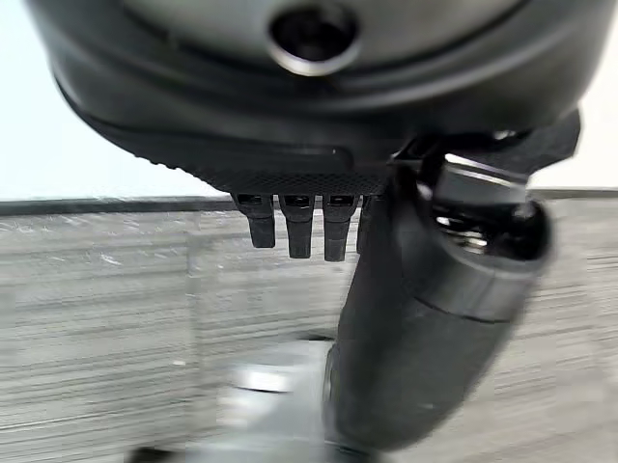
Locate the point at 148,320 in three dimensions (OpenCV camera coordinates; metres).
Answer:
(-0.313, 0.140, 0.530)

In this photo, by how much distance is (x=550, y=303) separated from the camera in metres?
0.742

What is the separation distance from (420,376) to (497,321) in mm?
25

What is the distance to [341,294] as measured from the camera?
24.17 inches

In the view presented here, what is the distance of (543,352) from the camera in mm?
707

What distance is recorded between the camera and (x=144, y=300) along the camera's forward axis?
1.752 feet

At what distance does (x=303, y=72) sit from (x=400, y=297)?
4.8 centimetres

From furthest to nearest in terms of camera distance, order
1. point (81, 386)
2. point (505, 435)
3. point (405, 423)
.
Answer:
point (505, 435), point (81, 386), point (405, 423)

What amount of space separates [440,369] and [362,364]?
0.068ft

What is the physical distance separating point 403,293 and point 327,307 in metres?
0.553

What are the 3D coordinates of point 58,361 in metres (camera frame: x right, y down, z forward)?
(-0.441, 0.198, 0.490)

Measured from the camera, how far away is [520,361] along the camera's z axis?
68.7 centimetres

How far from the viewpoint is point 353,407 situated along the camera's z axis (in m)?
0.091

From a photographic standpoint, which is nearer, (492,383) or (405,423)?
(405,423)

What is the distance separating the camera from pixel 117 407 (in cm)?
49.6

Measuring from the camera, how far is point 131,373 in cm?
51.0

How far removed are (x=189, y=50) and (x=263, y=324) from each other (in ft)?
1.865

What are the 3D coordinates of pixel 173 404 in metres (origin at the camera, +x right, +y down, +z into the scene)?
(-0.260, 0.282, 0.514)

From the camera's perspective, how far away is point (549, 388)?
2.271ft

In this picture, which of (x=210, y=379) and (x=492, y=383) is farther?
(x=492, y=383)

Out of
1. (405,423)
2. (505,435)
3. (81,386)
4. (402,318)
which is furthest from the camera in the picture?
(505,435)
